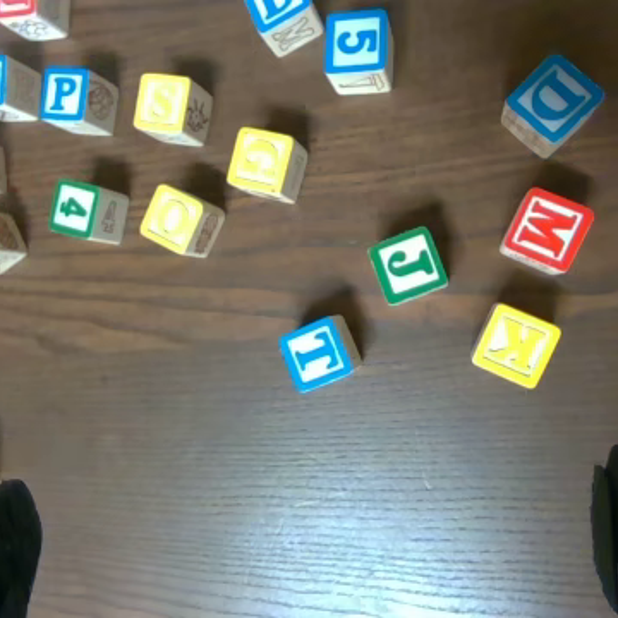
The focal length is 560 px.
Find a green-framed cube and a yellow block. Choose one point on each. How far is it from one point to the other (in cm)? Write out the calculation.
Green-framed cube: at (405, 263), depth ~ 26.4 cm
Yellow block: at (517, 342), depth ~ 25.1 cm
Difference across the image ~ 6.0 cm
Depth difference = 26.4 - 25.1 = 1.3 cm
Distance = sqrt(difference across the image**2 + depth difference**2) = sqrt(6.0**2 + 1.3**2) = 6.1 cm
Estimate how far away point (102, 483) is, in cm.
34.5
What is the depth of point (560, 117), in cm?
24.5
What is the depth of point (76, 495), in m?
0.350
